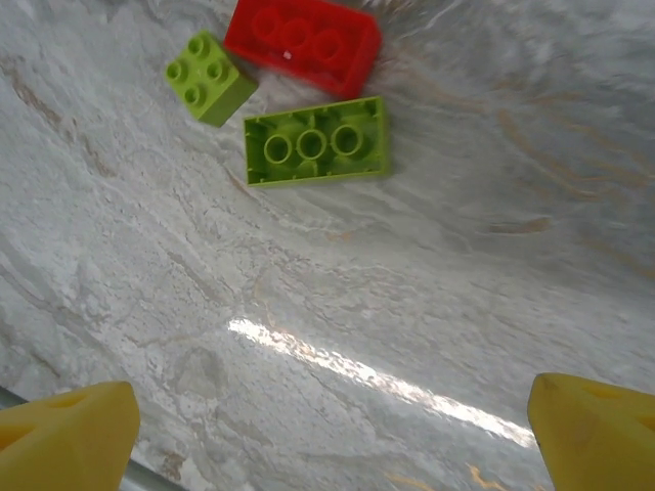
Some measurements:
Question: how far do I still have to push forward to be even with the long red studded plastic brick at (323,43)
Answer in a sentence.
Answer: The approach-axis offset between the TCP and the long red studded plastic brick at (323,43) is 12.0 cm.

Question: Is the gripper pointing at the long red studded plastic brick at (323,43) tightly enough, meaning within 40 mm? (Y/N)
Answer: N

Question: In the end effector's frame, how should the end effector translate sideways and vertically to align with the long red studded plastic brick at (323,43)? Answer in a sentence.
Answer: To line the gripper up with the long red studded plastic brick at (323,43) in its own frame, it should move 0.3 cm to the left and 7.8 cm up.

